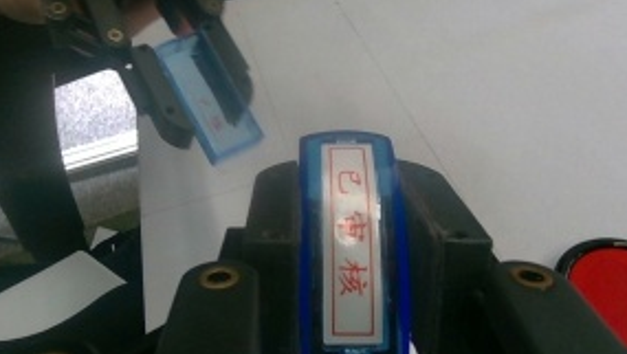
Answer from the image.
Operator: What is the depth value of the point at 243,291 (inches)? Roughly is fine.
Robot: 3 in
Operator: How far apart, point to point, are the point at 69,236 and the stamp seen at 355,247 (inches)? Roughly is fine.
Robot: 19 in
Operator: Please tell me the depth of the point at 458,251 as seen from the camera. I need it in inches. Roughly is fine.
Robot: 3 in
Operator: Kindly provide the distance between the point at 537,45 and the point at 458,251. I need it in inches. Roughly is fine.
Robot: 14 in
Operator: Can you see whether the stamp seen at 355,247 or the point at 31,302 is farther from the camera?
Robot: the point at 31,302
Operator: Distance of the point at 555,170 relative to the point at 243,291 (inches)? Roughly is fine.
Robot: 11 in
